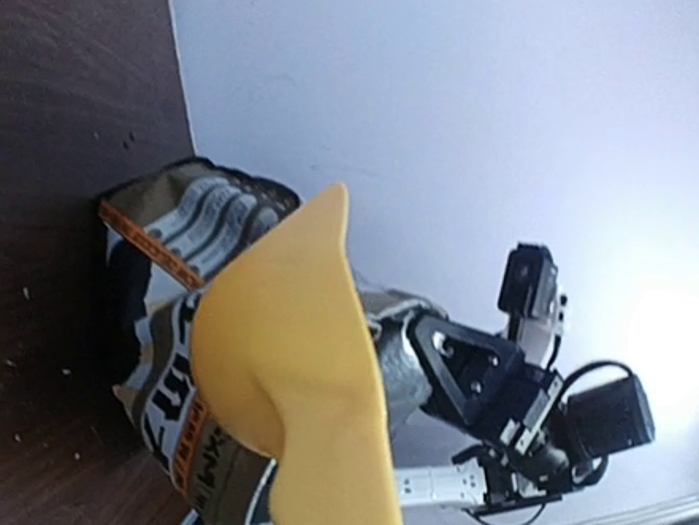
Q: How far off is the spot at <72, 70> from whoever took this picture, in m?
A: I'd estimate 0.437 meters.
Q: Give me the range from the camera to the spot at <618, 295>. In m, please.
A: Around 0.721 meters.
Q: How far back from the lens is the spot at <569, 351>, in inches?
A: 28.9 inches from the camera.
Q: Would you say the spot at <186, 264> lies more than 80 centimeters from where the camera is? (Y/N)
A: N.
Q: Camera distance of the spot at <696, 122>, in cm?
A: The camera is 68.9 centimeters from the spot at <696, 122>.
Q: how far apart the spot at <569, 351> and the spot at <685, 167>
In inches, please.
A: Approximately 13.3 inches.
